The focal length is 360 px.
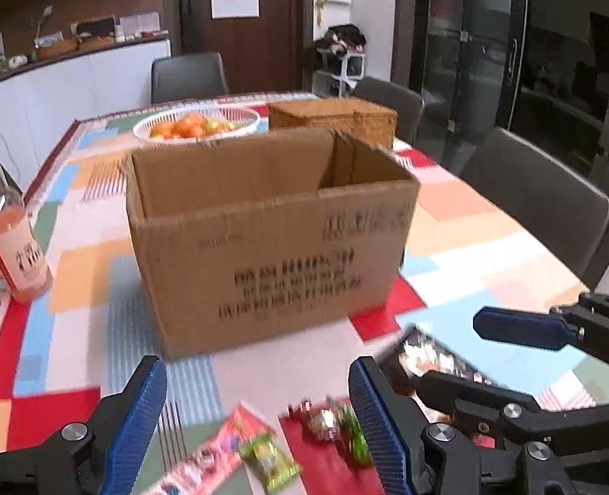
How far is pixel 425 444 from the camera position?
0.233ft

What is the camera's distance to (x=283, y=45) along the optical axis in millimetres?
2322

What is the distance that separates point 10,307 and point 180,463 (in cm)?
30.0

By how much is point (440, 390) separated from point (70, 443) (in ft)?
0.426

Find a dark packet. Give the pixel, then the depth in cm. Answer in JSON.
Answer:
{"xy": [429, 358], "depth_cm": 29.0}

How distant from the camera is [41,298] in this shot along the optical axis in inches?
13.48

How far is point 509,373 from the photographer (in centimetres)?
30.9

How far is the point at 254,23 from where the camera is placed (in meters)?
2.151

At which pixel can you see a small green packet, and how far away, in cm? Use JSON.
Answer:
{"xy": [271, 461], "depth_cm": 22.2}

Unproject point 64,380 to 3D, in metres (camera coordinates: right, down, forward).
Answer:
(-0.221, 0.123, 0.261)

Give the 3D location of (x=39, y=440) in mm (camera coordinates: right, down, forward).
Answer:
(-219, 162, 206)

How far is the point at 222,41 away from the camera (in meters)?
2.148

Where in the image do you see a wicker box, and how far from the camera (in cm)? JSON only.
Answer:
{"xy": [332, 121], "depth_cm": 65.8}

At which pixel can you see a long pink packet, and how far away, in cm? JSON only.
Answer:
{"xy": [198, 468], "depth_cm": 21.1}

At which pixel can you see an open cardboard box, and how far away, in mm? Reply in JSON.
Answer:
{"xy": [273, 237], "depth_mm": 254}

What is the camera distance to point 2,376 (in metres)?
0.245

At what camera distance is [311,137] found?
0.380 metres

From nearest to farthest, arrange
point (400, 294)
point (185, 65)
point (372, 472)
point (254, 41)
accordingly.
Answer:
1. point (372, 472)
2. point (400, 294)
3. point (185, 65)
4. point (254, 41)

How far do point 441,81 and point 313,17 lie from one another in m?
1.019

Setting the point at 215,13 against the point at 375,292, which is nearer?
the point at 375,292

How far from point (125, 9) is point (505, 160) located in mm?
2148

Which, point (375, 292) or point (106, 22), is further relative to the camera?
point (106, 22)
